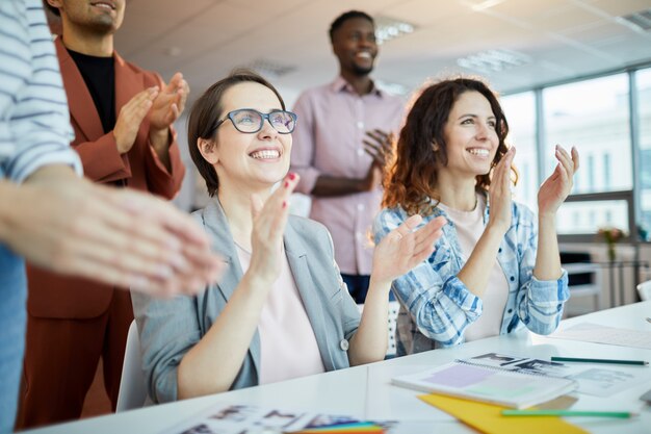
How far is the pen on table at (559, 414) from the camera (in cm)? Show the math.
Edge pixels: (501, 412), (633, 414)
True size ≈ 20.9 cm
Apparent size = sqrt((633 - 501)^2 + (414 - 412)^2) = 132 px
Focal length ≈ 550 px
Distance = focal length * true size / apparent size = 550 * 20.9 / 132 = 87.1 cm
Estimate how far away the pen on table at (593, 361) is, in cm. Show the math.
Edge pixels: (550, 358), (648, 363)
True size ≈ 21.7 cm
Apparent size = sqrt((648 - 550)^2 + (363 - 358)^2) = 98 px
Distance = focal length * true size / apparent size = 550 * 21.7 / 98 = 121.8 cm
